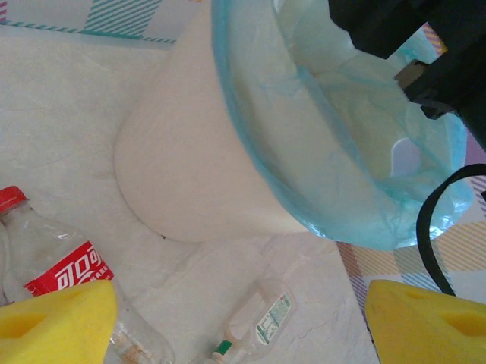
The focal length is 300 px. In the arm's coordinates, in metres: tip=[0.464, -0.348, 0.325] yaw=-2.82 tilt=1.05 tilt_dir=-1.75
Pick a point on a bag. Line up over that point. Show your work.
Bag: pixel (334, 152)
Going straight down, the gripper lands at: (55, 306)
Error right in the image ≈ 0.059 m
Error up in the image ≈ 0.070 m
Image right, in the arm's axes = (cos(yaw), sin(yaw)) = (cos(-2.82), sin(-2.82)) = (-0.949, -0.316)
Image up, in the arm's axes = (-sin(yaw), cos(yaw)) = (0.316, -0.949)
Move = error right × image right + error up × image up = 0.059 × (-0.949, -0.316) + 0.070 × (0.316, -0.949) = (-0.034, -0.085) m
New position = tip + move = (0.464, -0.348) + (-0.034, -0.085) = (0.430, -0.433) m
Distance to move = √((-0.034)² + (-0.085)²) = 0.092 m
Lined up to begin with (within 0.02 m)? 0.092 ≥ 0.02, so no
